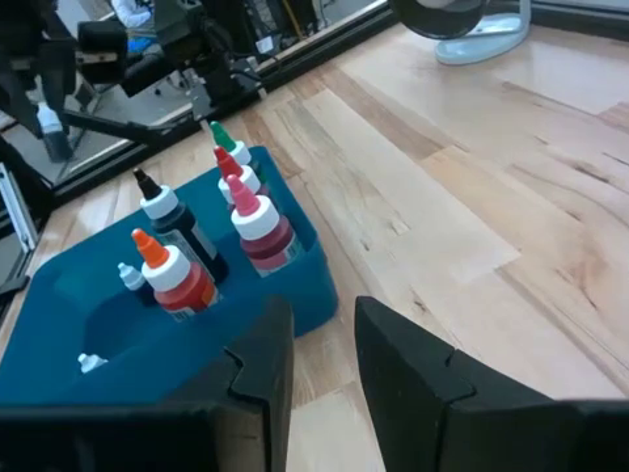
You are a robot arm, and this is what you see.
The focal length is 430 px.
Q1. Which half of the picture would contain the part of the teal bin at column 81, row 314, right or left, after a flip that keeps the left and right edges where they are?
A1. left

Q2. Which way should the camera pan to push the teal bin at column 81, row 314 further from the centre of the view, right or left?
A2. right

